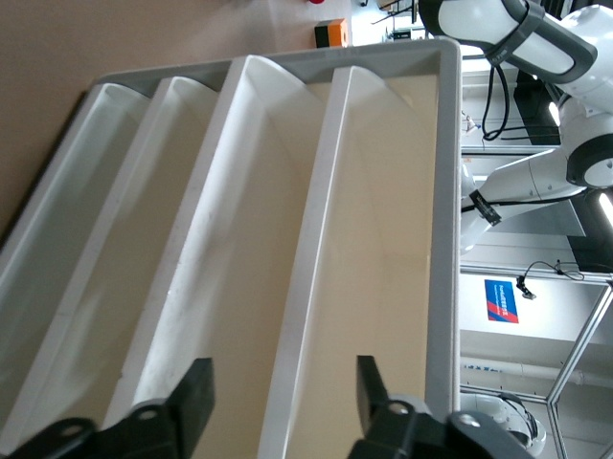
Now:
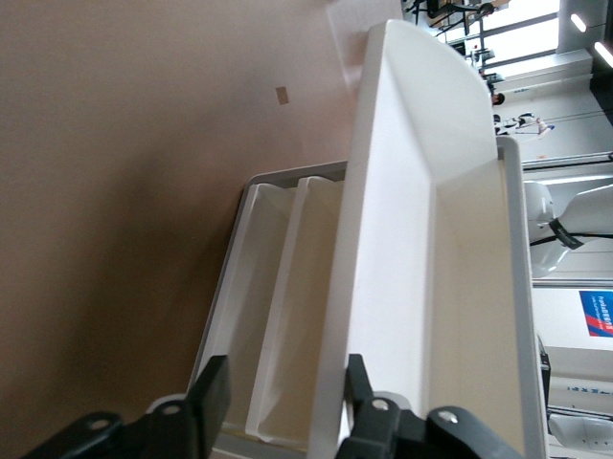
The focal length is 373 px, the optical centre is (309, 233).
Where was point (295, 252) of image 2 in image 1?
[136, 177]
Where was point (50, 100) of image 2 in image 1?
out of view
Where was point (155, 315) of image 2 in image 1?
out of view
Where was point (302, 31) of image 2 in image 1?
out of view
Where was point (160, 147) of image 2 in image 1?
out of view
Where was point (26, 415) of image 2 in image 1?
out of view
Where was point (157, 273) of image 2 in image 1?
out of view
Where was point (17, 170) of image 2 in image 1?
out of view
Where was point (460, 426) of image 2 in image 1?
on the gripper
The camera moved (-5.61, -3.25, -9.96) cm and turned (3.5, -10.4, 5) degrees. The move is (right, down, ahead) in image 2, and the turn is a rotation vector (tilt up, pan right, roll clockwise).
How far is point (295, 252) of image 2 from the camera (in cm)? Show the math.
In image 1: (136, 177)
Lens distortion: small
Without the rotation = (136, 177) rotated by (-3.5, 10.4, -5) degrees = (210, 214)
Disparity in x = 210 - 295 = -85 px
Pixels from centre = 210 - 309 = -99 px
Depth = (focal length * move right - pixels from centre * move ahead) / disparity = (373 * (-5.61) - (-99) * (-9.96)) / (-85) = (-2092.53 - 986.04) / (-85) = -3078.57 / (-85) = 36.2 cm
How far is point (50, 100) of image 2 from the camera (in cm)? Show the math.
In image 1: out of view, so can't triangulate
Depth by eye ≈ 25.0 cm
